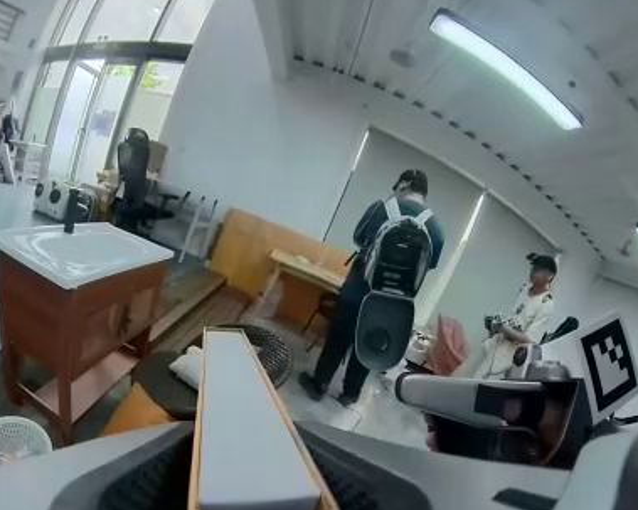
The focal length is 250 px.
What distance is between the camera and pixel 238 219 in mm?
3179

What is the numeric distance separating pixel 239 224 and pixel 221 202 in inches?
15.84

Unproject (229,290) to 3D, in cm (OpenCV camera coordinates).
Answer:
(-109.5, 42.9, 302.7)

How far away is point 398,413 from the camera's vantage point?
2399 mm

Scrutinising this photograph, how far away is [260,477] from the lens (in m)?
0.059

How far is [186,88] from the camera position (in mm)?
2988

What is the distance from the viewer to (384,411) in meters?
2.302

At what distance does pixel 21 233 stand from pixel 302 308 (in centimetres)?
283.5

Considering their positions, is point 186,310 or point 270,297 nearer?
point 186,310

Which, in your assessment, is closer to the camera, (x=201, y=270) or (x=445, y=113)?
(x=201, y=270)

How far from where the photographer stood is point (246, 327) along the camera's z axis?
3.630ft

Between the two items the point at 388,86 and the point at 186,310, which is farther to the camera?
the point at 388,86

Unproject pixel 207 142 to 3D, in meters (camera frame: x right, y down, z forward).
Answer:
(-1.375, -1.554, 3.108)

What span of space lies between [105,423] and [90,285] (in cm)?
78.6

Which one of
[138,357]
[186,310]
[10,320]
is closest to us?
[10,320]

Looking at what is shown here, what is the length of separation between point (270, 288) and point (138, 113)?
3.449 m

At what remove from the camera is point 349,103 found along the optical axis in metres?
3.345

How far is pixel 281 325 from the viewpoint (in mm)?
2962

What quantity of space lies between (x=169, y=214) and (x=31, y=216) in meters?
1.683

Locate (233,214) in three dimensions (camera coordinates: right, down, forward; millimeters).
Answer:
(-1069, -543, 3166)

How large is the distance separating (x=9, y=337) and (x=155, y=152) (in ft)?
9.807

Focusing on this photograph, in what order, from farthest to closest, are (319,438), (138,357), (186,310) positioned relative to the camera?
(186,310)
(138,357)
(319,438)

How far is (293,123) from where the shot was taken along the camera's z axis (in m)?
3.270
